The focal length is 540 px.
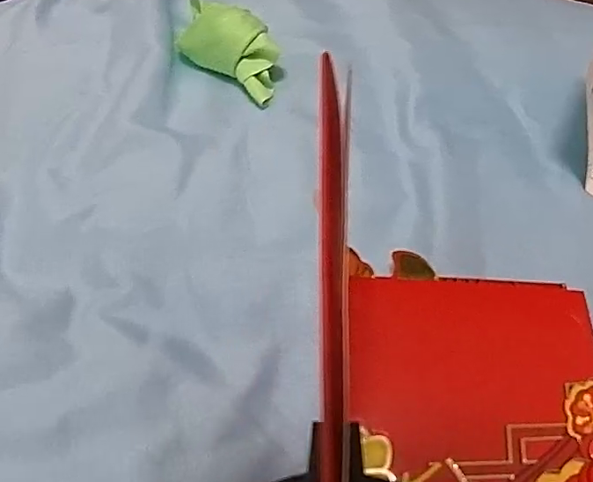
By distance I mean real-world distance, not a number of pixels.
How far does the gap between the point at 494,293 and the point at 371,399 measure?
0.05 meters

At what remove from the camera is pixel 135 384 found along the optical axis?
0.15 m

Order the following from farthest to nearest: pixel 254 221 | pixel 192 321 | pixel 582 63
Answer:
pixel 582 63
pixel 254 221
pixel 192 321

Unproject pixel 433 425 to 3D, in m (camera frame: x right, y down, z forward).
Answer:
(0.037, 0.049, 0.137)

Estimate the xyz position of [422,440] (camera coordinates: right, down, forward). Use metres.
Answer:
(0.034, 0.053, 0.135)

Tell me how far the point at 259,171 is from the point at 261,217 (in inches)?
0.89

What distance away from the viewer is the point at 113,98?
0.23 m

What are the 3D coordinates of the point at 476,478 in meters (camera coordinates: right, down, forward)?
(0.047, 0.062, 0.127)

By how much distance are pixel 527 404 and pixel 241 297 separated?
94 mm

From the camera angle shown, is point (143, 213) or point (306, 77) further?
point (306, 77)

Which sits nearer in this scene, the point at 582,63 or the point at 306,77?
the point at 306,77

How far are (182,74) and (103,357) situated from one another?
0.469 ft

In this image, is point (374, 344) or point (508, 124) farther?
point (508, 124)

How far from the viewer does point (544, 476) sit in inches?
4.97

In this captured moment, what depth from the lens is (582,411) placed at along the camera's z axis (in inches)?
5.41

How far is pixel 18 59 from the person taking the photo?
258 millimetres

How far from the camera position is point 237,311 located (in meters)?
0.17

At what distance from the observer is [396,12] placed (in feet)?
0.97

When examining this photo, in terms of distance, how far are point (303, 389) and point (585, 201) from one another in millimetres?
149

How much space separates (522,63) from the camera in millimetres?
275

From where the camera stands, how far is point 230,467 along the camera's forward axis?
138 millimetres

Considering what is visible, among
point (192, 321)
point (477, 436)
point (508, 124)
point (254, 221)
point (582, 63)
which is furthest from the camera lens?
point (582, 63)

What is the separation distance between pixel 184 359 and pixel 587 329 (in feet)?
0.42
